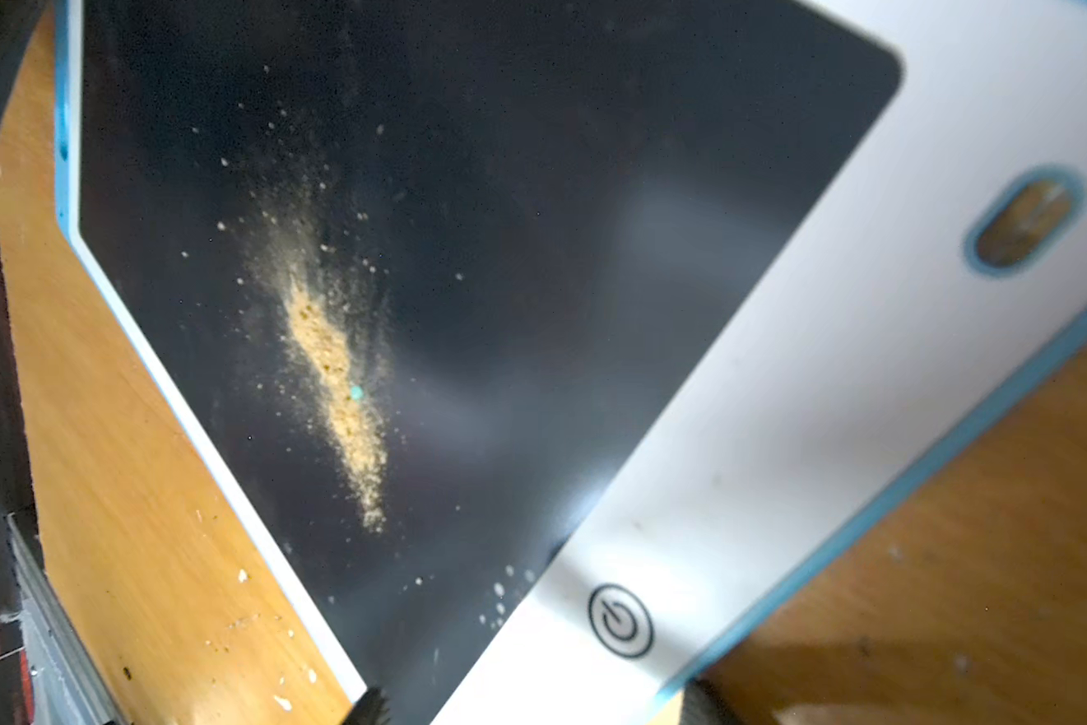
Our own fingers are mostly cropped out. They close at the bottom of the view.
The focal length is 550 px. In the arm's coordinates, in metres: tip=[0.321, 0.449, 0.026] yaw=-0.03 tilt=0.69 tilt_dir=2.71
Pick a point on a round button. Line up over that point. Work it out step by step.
Round button: at (619, 615)
Going straight down, the gripper lands at: (571, 663)
Offset right in the picture ≈ 0.010 m
Offset up in the picture ≈ 0.014 m
Picture right, in the arm's axes = (cos(yaw), sin(yaw)) = (cos(-0.03), sin(-0.03)) = (1.000, -0.030)
Picture up, in the arm's axes = (-sin(yaw), cos(yaw)) = (0.030, 1.000)
Move = offset right · picture right + offset up · picture up = 0.010 · (1.000, -0.030) + 0.014 · (0.030, 1.000) = (0.010, 0.014) m
New position = tip + move = (0.321, 0.449) + (0.010, 0.014) = (0.331, 0.463) m
Length of the move = √(0.010² + 0.014²) = 0.017 m
Lined up before moving (within 0.02 m)? 0.017 < 0.02, so yes
